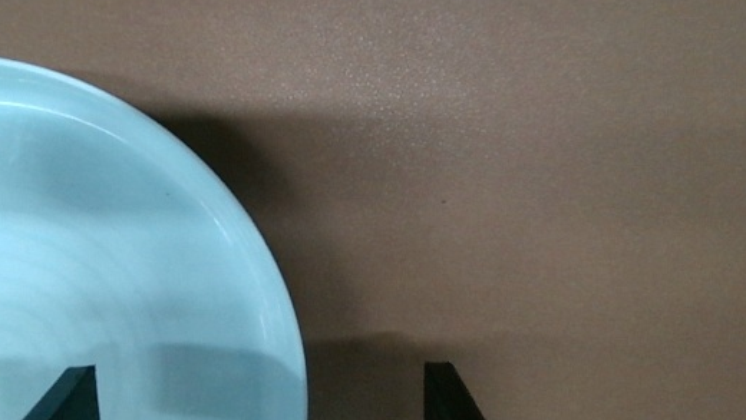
| the pale blue plate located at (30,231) from fingertips, gripper axes | 67 mm left / 43 mm up / 3 mm forward |
